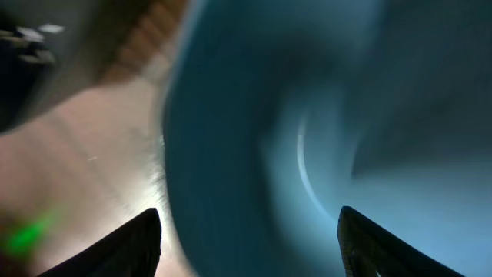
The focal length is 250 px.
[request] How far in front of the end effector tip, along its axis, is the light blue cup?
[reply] 3.5cm
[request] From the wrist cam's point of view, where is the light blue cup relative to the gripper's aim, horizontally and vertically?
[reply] right 3.8cm; up 3.8cm
